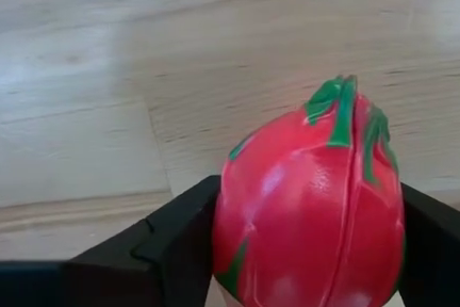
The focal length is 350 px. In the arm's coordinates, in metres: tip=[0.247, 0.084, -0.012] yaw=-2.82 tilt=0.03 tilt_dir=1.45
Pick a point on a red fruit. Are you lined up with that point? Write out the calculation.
Red fruit: pixel (310, 220)
Going straight down, the gripper lands at: (305, 193)
Offset right in the picture ≈ -0.002 m
Offset up in the picture ≈ 0.015 m (as if seen from straight overhead; perspective puts the point's pixel below the landing spot)
Picture right, in the arm's axes = (cos(yaw), sin(yaw)) = (cos(-2.82), sin(-2.82)) = (-0.949, -0.316)
Picture up, in the arm's axes = (-sin(yaw), cos(yaw)) = (0.316, -0.949)
Move = offset right × picture right + offset up × picture up = -0.002 × (-0.949, -0.316) + 0.015 × (0.316, -0.949) = (0.007, -0.014) m
Target = tip + move = (0.247, 0.084) + (0.007, -0.014) = (0.254, 0.070) m
Length of the move = √(0.007² + (-0.014)²) = 0.016 m
Lined up (within 0.02 m)? 0.016 < 0.02, so yes
